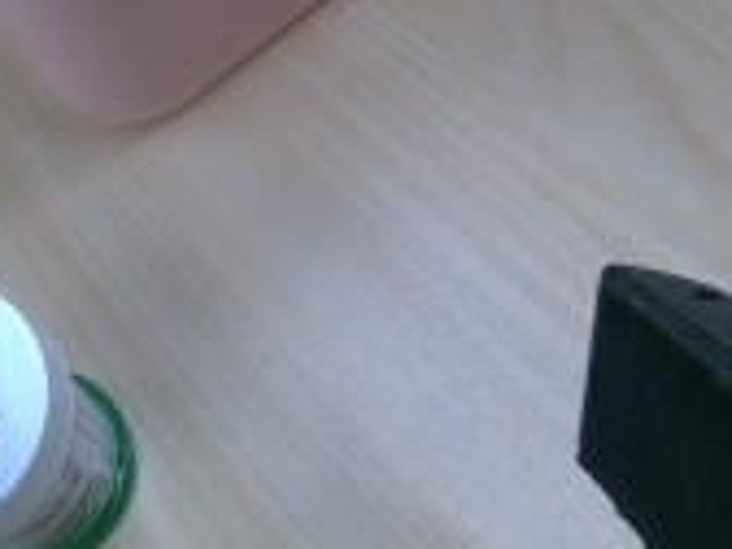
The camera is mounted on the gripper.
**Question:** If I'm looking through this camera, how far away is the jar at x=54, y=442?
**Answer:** Approx. 13.3 cm

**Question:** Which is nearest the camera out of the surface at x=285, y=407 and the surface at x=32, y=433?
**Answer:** The surface at x=32, y=433

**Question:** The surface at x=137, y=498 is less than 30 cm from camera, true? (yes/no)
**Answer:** Yes

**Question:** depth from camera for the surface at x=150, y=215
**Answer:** Approx. 20.0 cm

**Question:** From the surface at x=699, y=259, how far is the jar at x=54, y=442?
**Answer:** Approx. 12.8 cm

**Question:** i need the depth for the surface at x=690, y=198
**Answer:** Approx. 20.0 cm

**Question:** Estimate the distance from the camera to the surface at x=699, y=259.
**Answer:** Approx. 19.6 cm

